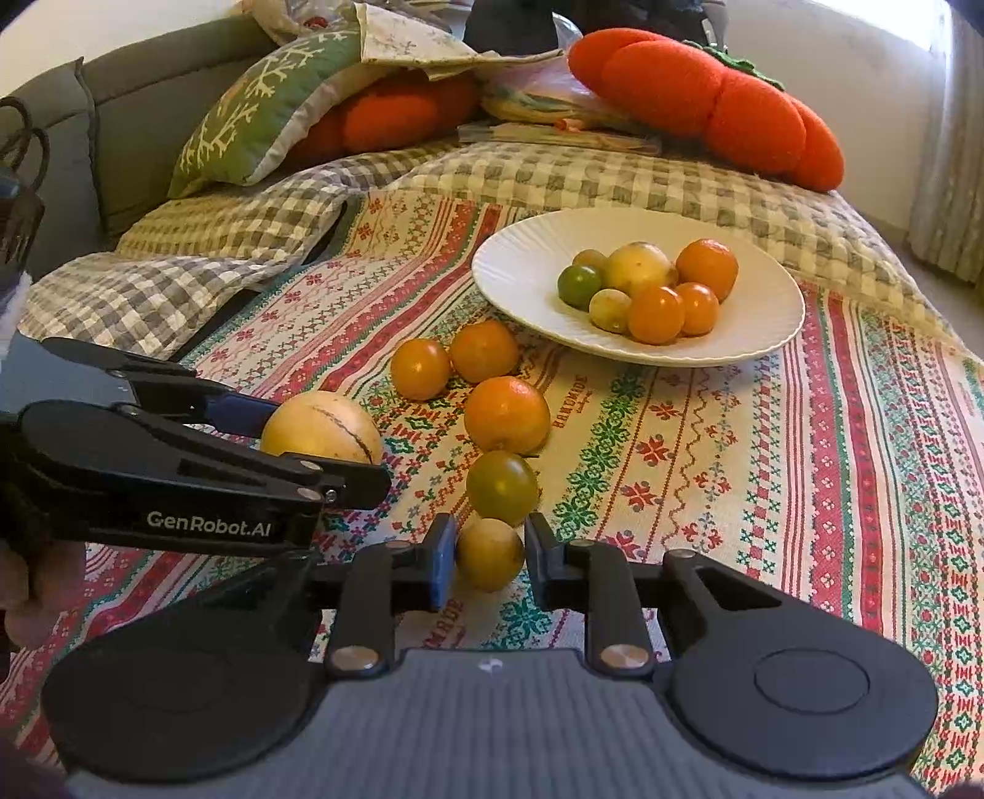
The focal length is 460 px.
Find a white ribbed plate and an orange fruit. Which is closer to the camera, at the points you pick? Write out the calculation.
White ribbed plate: at (757, 308), depth: about 24.8 cm
Orange fruit: at (506, 413), depth: about 20.0 cm
Depths: 20.0 < 24.8
Closer to the camera: orange fruit
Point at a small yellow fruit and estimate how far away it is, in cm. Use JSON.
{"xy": [491, 554], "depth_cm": 12.8}
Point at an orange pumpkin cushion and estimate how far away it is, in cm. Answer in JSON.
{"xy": [708, 105], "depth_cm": 34.4}
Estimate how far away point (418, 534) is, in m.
0.191
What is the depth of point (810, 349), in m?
0.265
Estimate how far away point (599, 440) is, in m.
0.222
